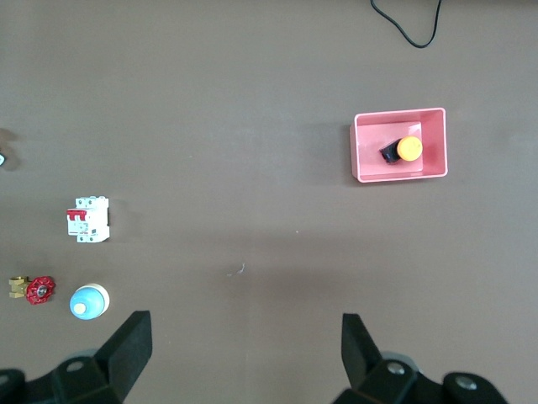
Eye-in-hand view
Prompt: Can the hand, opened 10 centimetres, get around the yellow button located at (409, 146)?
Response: yes

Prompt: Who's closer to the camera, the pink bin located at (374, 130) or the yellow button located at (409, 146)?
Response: the yellow button

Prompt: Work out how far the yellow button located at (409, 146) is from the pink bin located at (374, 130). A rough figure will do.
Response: approx. 9 centimetres

